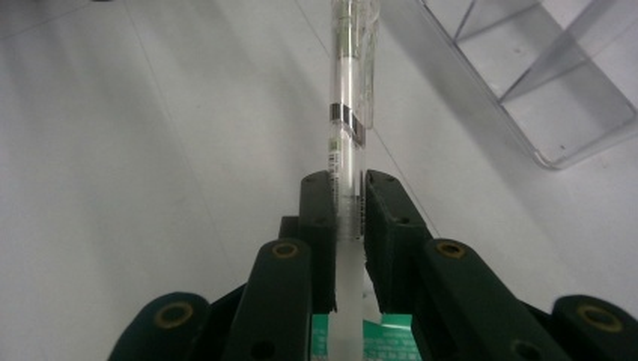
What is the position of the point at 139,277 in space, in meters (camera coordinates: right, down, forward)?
(-0.083, 0.045, 0.150)

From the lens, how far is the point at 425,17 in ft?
0.601

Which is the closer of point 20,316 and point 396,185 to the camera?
point 396,185

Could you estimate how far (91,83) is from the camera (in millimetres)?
181

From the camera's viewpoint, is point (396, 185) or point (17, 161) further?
point (17, 161)

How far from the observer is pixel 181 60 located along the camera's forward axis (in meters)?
0.182

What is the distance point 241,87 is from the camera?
17.6 cm

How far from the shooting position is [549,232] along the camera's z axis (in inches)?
5.80

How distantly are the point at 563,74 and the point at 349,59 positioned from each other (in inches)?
5.70

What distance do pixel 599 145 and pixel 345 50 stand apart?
0.147 meters

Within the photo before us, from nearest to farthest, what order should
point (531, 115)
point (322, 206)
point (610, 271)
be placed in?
point (322, 206)
point (610, 271)
point (531, 115)

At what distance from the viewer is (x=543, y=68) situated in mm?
169

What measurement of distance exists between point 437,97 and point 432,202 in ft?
0.184

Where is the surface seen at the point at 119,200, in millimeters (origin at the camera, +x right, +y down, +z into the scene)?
(-98, 10, 161)

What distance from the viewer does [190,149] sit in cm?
16.7

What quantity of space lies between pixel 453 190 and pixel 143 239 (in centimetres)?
14.9

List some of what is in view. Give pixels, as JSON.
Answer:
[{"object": "slim transparent pen", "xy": [346, 113]}, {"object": "clear divided box", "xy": [557, 91]}]

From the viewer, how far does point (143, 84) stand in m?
0.179
